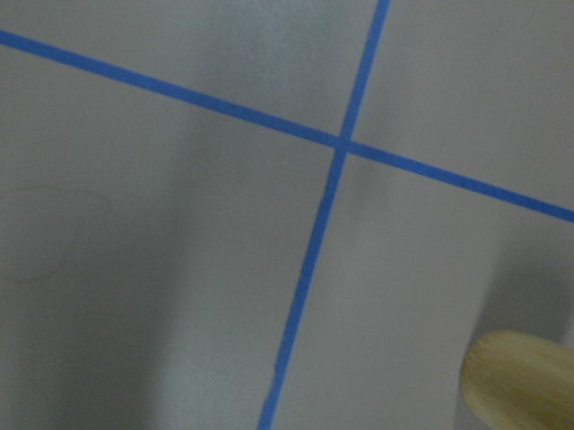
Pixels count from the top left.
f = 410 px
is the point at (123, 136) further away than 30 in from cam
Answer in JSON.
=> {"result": false}
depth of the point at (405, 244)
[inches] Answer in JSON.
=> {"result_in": 13}
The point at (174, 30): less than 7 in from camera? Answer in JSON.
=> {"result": false}
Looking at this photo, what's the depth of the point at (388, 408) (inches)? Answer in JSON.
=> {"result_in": 13}
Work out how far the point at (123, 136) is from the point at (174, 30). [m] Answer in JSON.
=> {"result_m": 0.09}
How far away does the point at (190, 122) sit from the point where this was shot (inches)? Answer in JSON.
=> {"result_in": 12}
